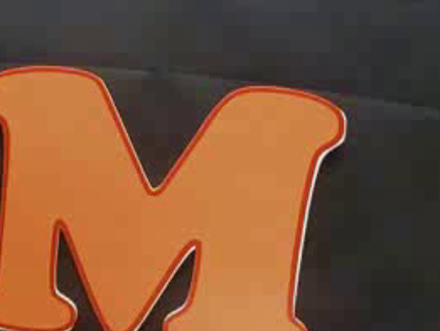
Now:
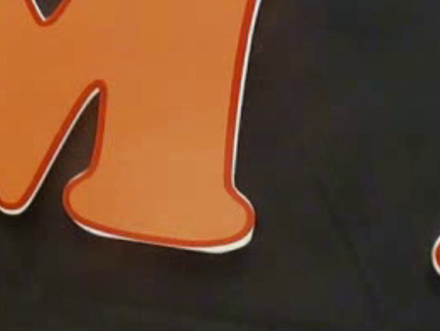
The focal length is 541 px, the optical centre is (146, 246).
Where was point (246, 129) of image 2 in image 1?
[303, 272]
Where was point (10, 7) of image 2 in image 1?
[124, 177]
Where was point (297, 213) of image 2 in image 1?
[335, 325]
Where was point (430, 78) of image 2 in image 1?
[434, 224]
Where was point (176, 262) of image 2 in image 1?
out of view
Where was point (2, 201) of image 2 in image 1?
out of view
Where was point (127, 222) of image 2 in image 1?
out of view
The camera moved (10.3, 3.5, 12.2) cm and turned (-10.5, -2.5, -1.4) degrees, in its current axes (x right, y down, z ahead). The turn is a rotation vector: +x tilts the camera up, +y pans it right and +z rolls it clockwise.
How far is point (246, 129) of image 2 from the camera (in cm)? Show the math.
Same point in image 1: (303, 272)
Lens distortion: too large to triangulate
Depth by eye ~ 37.0 cm
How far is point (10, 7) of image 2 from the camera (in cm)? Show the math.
Same point in image 1: (124, 177)
Lens distortion: too large to triangulate
Depth by eye ~ 35.3 cm
